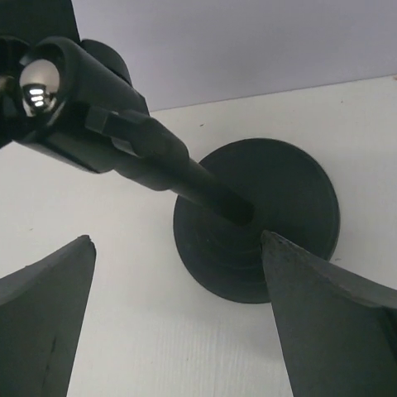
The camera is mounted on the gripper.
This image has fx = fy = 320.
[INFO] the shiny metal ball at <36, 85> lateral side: left
